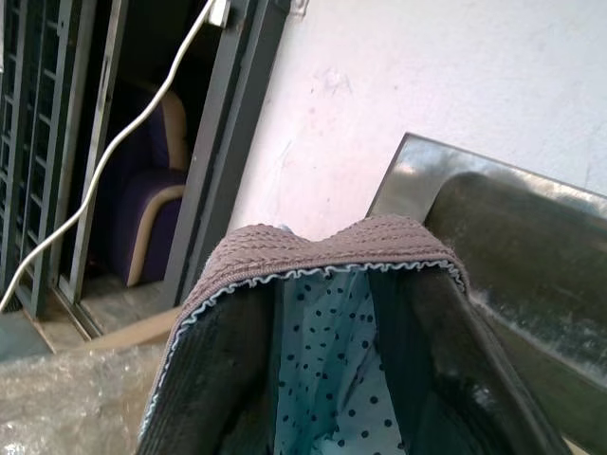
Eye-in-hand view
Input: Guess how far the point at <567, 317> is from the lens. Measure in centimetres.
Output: Approx. 30.0 cm
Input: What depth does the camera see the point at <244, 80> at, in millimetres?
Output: Approx. 670 mm
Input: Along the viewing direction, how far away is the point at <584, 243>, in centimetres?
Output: Approx. 29.4 cm
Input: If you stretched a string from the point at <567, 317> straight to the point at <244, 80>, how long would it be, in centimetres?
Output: Approx. 58.0 cm
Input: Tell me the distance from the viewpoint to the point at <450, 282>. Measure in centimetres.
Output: Approx. 6.4 cm
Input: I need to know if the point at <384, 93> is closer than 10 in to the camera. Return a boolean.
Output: False
